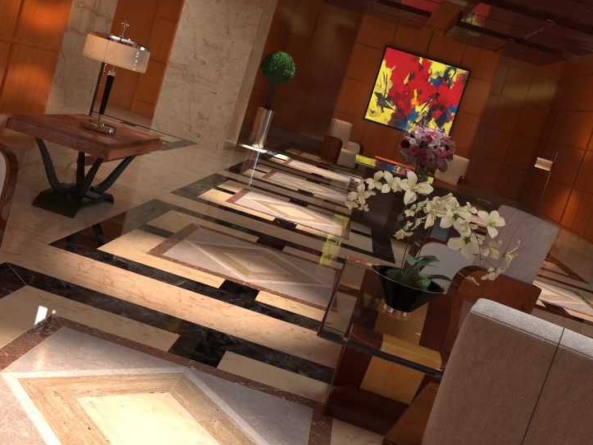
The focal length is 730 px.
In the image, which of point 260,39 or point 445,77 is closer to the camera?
point 260,39

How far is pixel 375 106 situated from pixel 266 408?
1409cm

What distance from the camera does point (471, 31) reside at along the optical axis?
13.5 metres

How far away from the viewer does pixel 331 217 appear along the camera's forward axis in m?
8.65

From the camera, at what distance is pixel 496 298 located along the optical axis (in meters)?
4.46

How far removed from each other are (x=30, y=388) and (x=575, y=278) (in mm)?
8574

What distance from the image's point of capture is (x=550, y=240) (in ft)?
15.0

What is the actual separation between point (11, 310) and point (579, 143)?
46.3ft

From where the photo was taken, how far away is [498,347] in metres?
1.59

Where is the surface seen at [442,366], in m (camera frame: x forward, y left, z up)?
(2.68, -0.53, -0.52)

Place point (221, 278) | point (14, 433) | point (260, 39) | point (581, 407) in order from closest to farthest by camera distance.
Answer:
point (581, 407) < point (14, 433) < point (221, 278) < point (260, 39)

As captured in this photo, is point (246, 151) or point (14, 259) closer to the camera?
point (14, 259)

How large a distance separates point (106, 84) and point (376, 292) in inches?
108

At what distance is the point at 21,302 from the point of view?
336 centimetres

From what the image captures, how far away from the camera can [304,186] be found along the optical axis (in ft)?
35.1

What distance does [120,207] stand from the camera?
19.2 ft

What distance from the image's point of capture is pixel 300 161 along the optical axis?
14.3 meters

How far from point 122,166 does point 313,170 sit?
7.83 m

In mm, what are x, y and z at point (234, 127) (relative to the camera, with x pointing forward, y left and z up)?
(12859, 1101, 1685)

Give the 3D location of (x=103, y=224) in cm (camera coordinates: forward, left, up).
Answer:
(517, 137, -1)

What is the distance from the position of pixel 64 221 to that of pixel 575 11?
7.40m

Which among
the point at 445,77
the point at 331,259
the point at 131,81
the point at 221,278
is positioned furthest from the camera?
the point at 445,77
